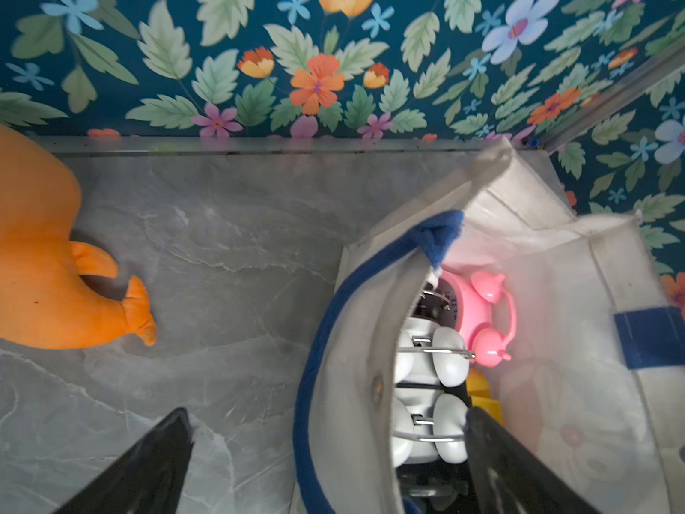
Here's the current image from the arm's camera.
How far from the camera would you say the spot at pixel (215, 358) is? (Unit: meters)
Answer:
0.301 m from the camera.
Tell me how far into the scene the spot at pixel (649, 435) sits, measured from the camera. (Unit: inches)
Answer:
8.7 in, roughly.
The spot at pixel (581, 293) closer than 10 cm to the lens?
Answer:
No.
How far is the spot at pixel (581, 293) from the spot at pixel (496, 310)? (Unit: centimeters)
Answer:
Around 6.9 cm.
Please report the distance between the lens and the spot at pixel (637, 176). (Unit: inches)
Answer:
Somewhere near 23.5 in.
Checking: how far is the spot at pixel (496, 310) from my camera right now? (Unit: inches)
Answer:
It's 11.7 in away.
